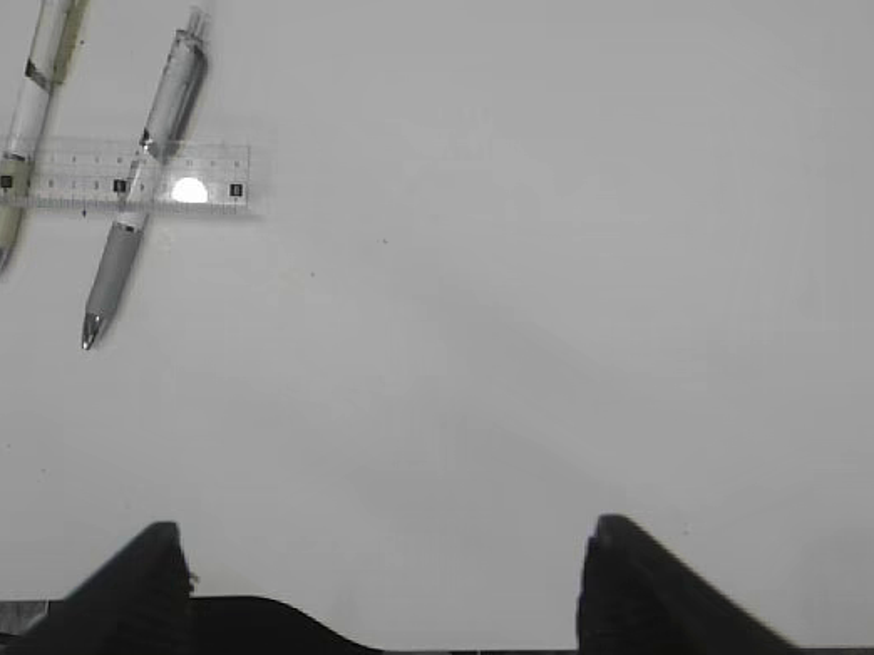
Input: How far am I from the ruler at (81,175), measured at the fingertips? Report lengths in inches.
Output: The ruler at (81,175) is 11.1in away.
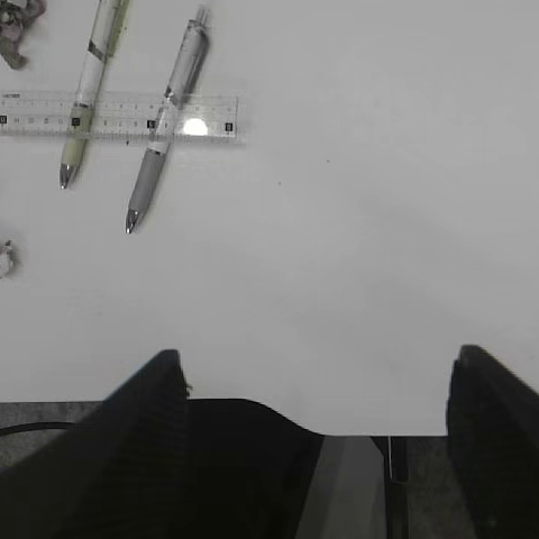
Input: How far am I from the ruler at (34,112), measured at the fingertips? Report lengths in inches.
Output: The ruler at (34,112) is 12.5in away.
